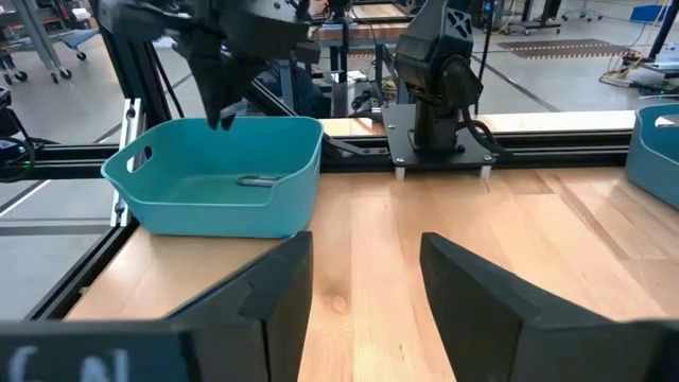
Should the jaws be shifted right to match up with the teal bin at (651, 166)? Format: JSON
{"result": true}

How much more must the gripper move forward for its fingers to be level with the teal bin at (651, 166), in centimetres? Roughly is fine. Format: JSON
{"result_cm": 26}

